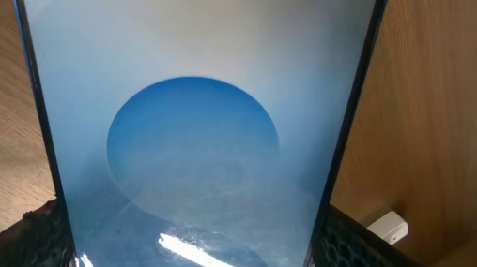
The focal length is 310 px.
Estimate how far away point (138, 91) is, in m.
0.069
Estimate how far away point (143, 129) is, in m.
0.073
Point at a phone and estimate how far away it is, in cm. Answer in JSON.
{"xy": [199, 41], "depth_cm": 6.4}
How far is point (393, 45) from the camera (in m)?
0.298
